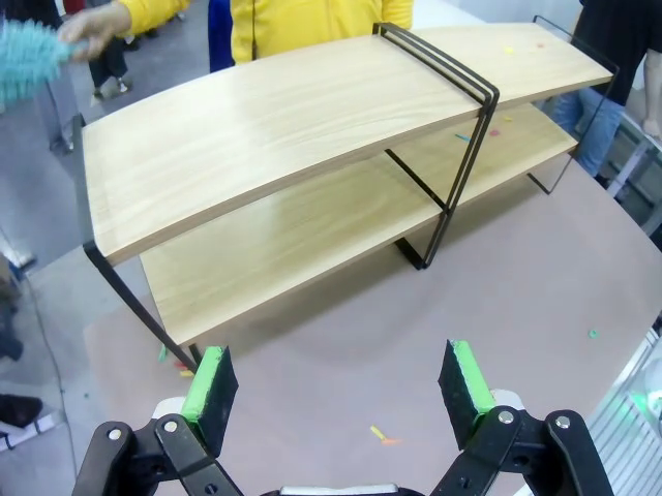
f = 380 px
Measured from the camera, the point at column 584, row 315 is 24 in away.
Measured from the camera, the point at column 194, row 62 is 96 in away.
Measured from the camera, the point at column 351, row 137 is 13 in away.
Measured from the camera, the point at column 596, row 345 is 22 in away.
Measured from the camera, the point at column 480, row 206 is 29 in away.
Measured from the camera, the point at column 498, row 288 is 25 in away.
